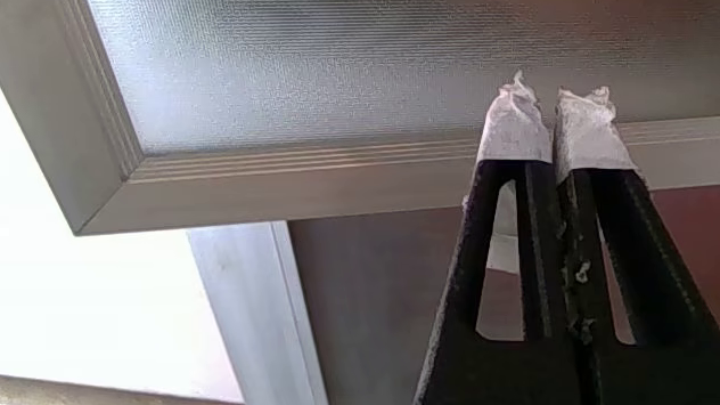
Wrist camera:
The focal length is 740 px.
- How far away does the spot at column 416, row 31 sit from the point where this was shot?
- 340 millimetres.
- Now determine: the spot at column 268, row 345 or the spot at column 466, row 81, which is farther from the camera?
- The spot at column 268, row 345.
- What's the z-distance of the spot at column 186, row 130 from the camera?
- 421 millimetres.
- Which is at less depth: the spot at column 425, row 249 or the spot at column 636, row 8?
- The spot at column 636, row 8.
